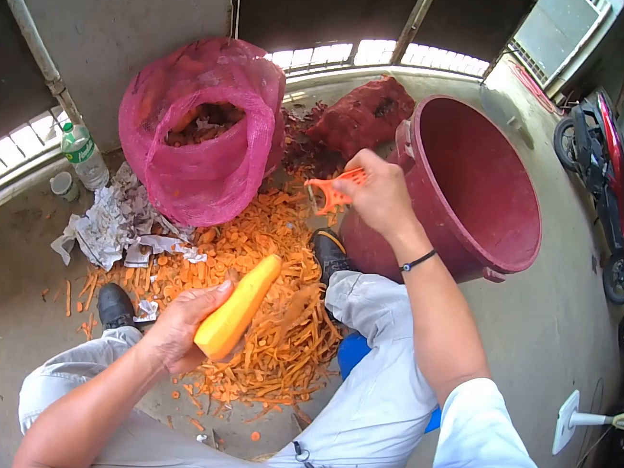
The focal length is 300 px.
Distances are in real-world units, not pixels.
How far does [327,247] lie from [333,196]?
0.442m

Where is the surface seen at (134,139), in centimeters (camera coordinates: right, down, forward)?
(-39.9, -22.7, 56.5)

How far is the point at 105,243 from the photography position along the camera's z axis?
70.0 cm

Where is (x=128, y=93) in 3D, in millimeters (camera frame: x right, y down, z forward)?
(-420, -348, 543)

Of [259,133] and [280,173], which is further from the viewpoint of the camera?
[280,173]

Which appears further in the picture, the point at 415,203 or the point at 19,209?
the point at 19,209

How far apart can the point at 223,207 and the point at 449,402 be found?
655 millimetres

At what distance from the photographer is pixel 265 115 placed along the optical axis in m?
0.590

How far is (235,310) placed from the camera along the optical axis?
0.963ft

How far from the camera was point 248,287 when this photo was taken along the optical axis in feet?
1.026

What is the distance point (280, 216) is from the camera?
956 millimetres

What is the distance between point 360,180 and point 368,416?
0.351 m

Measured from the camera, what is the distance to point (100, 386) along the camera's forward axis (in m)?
0.223

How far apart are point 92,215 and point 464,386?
0.984 metres

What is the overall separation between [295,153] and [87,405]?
3.316 ft

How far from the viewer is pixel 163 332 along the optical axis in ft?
0.874

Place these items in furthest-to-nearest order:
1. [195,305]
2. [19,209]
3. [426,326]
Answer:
1. [19,209]
2. [426,326]
3. [195,305]

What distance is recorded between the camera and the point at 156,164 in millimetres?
622

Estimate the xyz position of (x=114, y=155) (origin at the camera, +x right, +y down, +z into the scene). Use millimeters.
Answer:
(-689, -293, 853)

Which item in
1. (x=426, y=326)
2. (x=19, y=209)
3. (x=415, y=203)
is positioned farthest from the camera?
(x=19, y=209)

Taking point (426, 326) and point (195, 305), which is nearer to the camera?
point (195, 305)

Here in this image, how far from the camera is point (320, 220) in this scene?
0.999 meters

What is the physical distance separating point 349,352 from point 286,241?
0.381 metres
